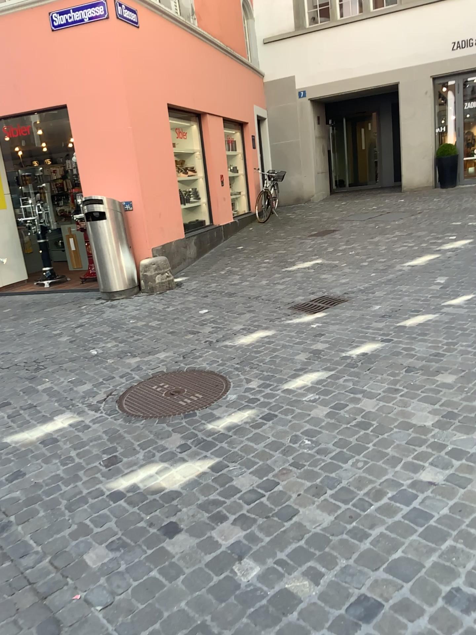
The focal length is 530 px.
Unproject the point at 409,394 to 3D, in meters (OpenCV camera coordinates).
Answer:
(0.96, 0.44, 2.97)

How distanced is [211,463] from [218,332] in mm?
2219

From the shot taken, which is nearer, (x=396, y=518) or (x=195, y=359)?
(x=396, y=518)

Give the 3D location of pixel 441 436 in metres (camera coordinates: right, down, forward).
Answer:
(0.96, 0.57, 2.50)

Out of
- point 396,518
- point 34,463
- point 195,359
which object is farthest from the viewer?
point 195,359

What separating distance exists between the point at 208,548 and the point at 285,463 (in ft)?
2.04

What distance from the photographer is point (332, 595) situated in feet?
5.57

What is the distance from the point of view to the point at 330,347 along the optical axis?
394 cm

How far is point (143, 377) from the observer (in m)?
3.87

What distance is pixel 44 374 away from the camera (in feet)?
13.9

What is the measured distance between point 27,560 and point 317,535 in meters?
1.14

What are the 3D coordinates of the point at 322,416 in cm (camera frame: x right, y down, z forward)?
(45, 55, 288)

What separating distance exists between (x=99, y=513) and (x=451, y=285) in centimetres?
387

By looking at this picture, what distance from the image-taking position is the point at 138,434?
300 cm

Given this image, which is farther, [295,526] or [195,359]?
[195,359]

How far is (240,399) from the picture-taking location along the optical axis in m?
3.27

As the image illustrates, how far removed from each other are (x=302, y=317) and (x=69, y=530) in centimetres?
300

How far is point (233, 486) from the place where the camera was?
2.38 metres

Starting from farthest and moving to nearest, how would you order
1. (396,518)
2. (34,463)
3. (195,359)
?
1. (195,359)
2. (34,463)
3. (396,518)

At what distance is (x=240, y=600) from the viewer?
5.69ft

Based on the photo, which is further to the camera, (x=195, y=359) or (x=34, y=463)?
(x=195, y=359)

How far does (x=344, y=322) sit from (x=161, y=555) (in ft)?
9.40

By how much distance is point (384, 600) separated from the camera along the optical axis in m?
1.65
